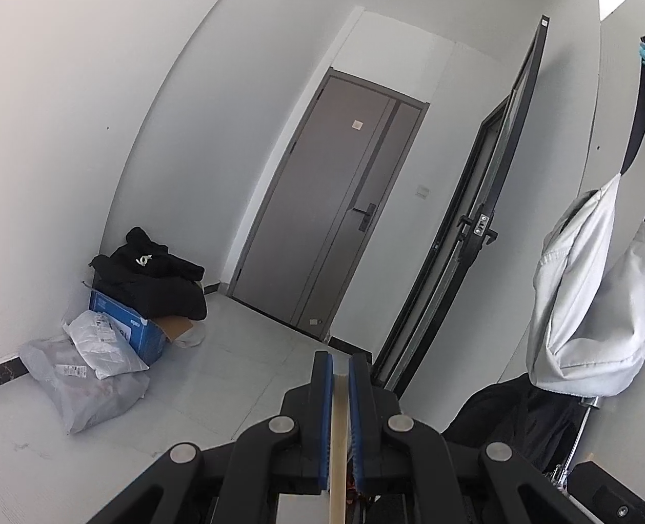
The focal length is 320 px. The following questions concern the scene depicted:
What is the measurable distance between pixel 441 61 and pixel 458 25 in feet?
1.261

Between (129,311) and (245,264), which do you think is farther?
(245,264)

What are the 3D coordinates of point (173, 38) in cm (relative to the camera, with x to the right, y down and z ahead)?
(-51.9, -77.9, 79.5)

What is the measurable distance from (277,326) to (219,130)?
1412 millimetres

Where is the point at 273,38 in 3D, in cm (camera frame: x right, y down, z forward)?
(-28.4, -123.7, 140.9)

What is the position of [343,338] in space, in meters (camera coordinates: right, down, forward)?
(0.156, 0.577, 2.351)

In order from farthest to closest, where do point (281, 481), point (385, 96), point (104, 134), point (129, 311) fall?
point (385, 96) > point (129, 311) > point (104, 134) > point (281, 481)

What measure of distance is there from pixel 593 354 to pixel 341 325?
214.6 cm

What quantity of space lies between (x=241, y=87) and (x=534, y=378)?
1.697 m

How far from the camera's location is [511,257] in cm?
75.8

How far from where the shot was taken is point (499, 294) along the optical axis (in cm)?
75.0

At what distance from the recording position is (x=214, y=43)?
1.042 meters

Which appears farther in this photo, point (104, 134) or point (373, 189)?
point (373, 189)

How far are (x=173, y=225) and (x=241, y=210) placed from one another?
80.4 cm

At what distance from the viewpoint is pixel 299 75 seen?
1.987 metres

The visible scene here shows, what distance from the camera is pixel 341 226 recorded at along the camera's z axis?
2292 millimetres

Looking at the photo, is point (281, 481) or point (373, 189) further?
point (373, 189)

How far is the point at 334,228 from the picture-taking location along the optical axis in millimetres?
2302

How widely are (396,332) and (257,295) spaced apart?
1.096 metres

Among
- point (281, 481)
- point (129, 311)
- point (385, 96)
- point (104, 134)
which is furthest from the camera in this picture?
point (385, 96)

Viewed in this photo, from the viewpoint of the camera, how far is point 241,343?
1754mm

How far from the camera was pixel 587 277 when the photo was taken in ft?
0.912

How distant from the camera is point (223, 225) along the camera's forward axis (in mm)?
2059
